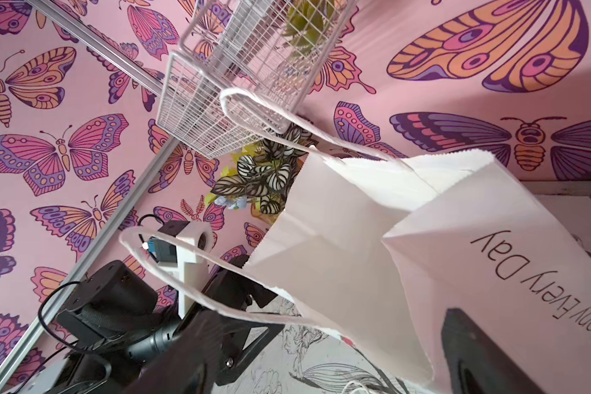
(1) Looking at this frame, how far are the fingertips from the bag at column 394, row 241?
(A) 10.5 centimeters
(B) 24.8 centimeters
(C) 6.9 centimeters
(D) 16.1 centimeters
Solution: (C) 6.9 centimeters
